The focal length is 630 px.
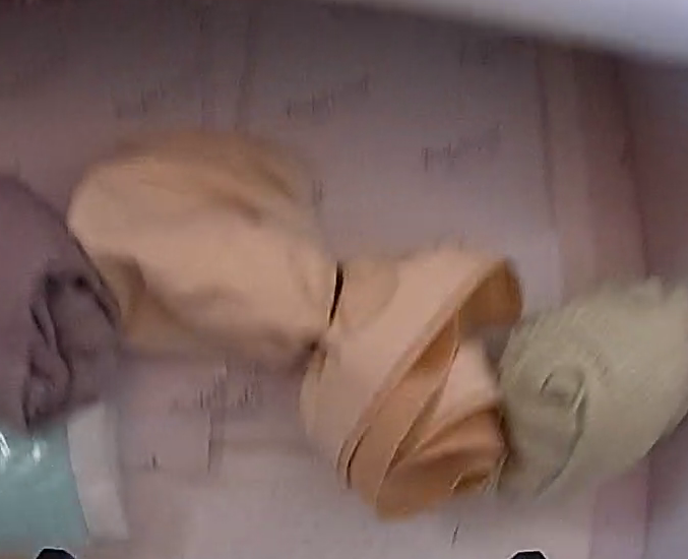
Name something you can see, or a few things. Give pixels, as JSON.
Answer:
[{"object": "green roll", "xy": [597, 375]}]

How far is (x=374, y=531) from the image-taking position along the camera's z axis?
0.736ft

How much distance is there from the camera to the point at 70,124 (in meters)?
0.240

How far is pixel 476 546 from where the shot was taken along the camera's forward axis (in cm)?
22.8

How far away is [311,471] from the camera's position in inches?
8.92

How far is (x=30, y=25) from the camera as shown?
25.1 centimetres

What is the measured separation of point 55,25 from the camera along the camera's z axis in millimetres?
252

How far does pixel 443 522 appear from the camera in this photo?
0.229 metres
